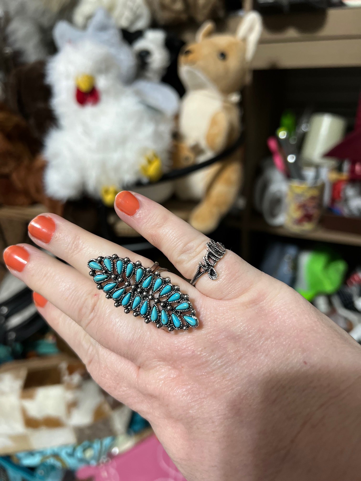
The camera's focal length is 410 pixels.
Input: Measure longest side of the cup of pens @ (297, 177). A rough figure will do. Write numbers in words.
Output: seven inches
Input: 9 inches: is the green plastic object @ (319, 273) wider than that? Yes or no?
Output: no
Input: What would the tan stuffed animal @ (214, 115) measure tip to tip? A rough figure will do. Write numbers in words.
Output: eleven inches
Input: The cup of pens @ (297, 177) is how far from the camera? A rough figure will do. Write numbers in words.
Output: twenty-five inches
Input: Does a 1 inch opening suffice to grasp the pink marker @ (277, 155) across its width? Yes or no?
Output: yes
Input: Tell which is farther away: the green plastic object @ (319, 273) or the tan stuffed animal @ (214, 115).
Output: the green plastic object
